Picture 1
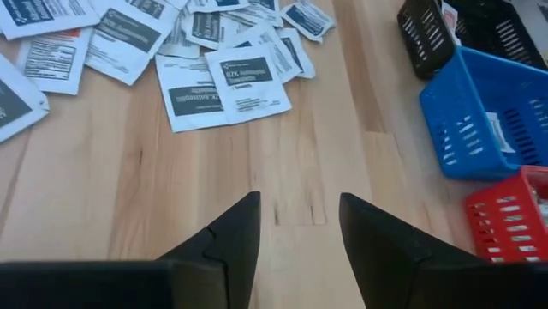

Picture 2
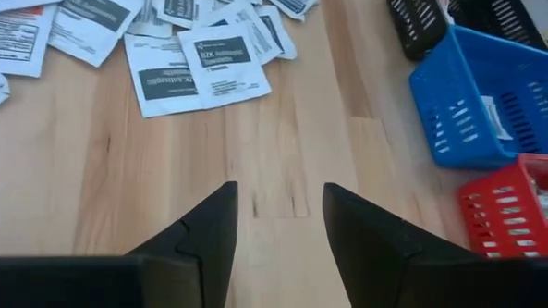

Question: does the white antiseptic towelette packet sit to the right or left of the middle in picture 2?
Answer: left

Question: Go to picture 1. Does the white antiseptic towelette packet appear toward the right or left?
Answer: left

